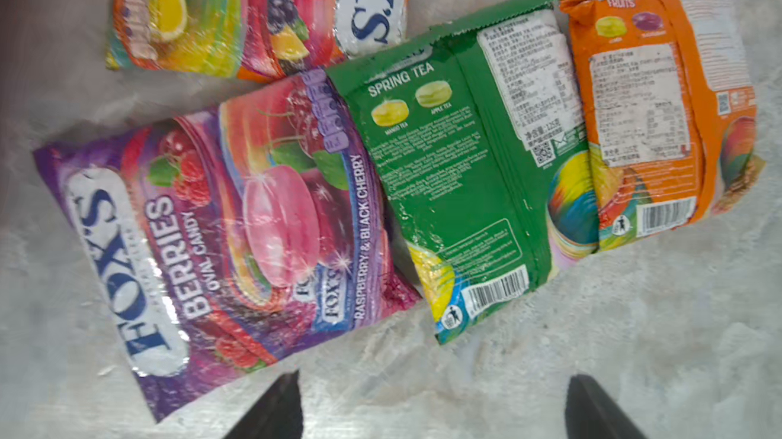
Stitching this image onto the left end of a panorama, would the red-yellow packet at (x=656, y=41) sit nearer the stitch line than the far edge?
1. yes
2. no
1
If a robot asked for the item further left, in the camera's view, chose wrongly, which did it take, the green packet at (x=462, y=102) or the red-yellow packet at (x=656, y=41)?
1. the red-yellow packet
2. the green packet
1
